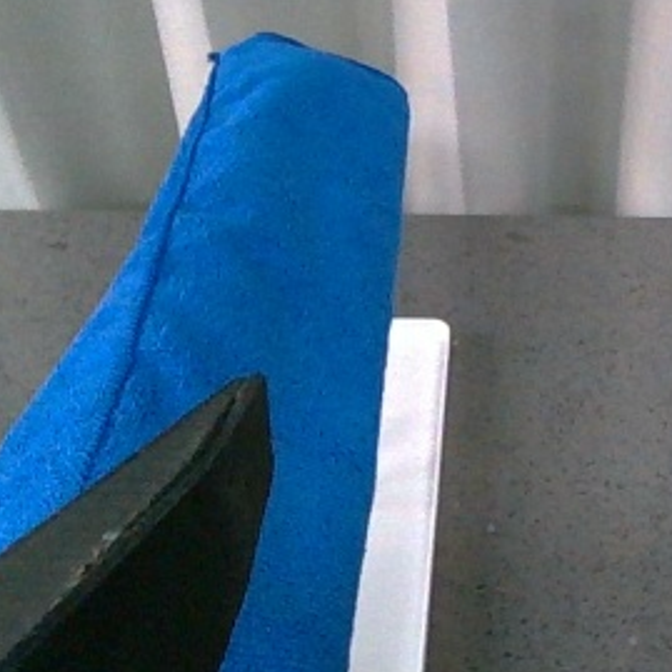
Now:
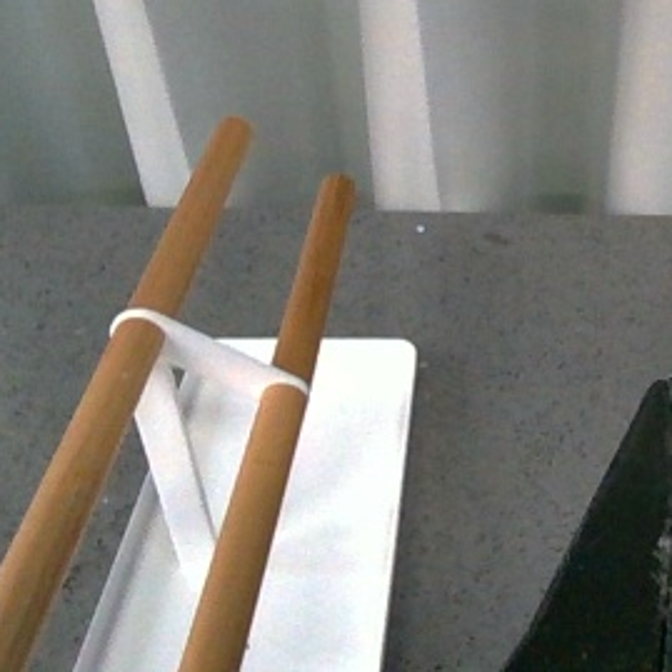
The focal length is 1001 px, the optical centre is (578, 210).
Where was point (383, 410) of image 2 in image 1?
[422, 378]
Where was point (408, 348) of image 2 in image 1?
[443, 327]
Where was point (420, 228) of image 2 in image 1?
[448, 228]
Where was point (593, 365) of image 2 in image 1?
[608, 342]
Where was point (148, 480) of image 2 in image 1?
hidden
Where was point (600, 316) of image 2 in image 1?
[613, 300]
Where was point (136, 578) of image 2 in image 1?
hidden
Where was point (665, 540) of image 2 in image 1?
on the gripper
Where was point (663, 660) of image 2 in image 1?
on the gripper
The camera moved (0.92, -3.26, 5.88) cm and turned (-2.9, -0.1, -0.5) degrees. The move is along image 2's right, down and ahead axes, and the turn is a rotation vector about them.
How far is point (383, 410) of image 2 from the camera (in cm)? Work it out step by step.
In image 1: (422, 378)
Lens distortion: small
With the camera's turn undone = (422, 378) rotated by (2.9, 0.1, 0.5) degrees = (424, 325)
Disparity in y = 325 - 410 = -85 px
Pixels from centre = 325 - 210 = 115 px
Depth = (focal length × move down - pixels from centre × move ahead) / disparity = (1001 × (-3.26) - 115 × 5.88) / (-85) = (-3263.26 - 676.2) / (-85) = -3939.46 / (-85) = 46.3 cm
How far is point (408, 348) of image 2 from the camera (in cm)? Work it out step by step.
In image 1: (443, 327)
Lens distortion: small
With the camera's turn undone = (443, 327) rotated by (2.9, 0.1, 0.5) degrees = (445, 275)
Disparity in y = 275 - 348 = -73 px
Pixels from centre = 275 - 210 = 65 px
Depth = (focal length × move down - pixels from centre × move ahead) / disparity = (1001 × (-3.26) - 65 × 5.88) / (-73) = (-3263.26 - 382.2) / (-73) = -3645.46 / (-73) = 49.9 cm
